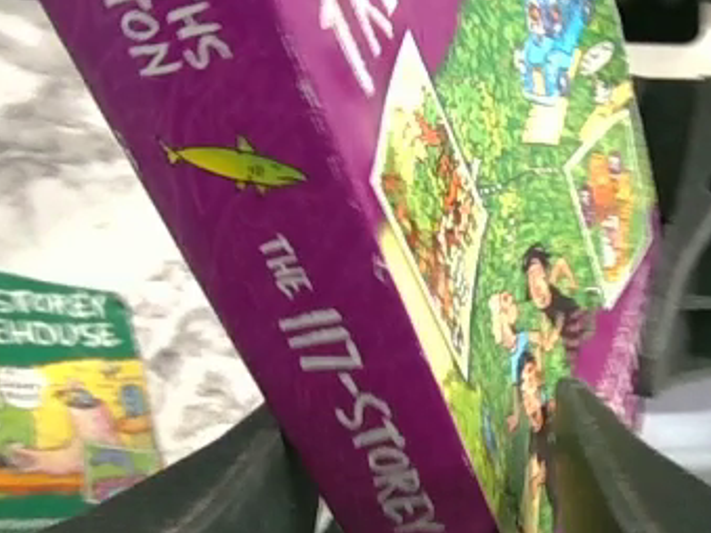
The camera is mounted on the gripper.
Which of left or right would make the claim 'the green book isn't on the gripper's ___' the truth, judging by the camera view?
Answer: right
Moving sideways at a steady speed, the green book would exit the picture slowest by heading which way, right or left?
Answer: right
